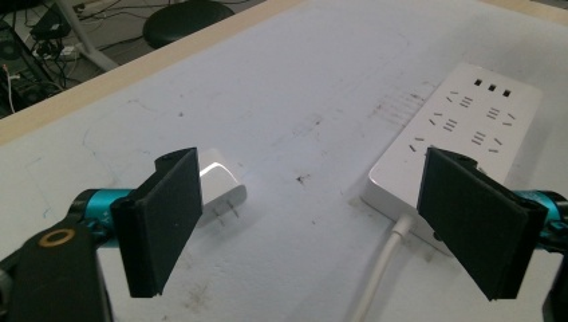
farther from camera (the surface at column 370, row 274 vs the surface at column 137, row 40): The surface at column 137, row 40.
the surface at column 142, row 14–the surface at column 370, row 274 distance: 2.215 meters.
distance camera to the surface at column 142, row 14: 1.893 meters.
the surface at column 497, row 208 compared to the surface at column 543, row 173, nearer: The surface at column 497, row 208.
